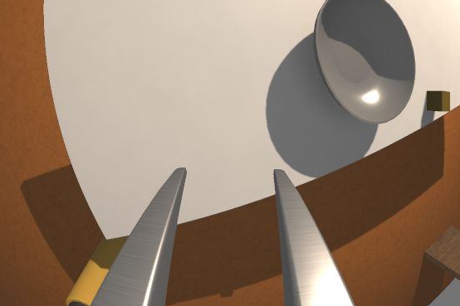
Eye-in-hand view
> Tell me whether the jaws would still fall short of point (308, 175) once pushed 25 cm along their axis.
No.
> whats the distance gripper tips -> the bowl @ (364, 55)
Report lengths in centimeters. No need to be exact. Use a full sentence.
The bowl is located 31 cm from the end effector's fingertips.
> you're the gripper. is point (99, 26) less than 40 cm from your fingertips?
Yes.
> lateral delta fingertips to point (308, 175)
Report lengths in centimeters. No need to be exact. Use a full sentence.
The side-to-side move that centers the gripper on point (308, 175) is 10 cm to the right.
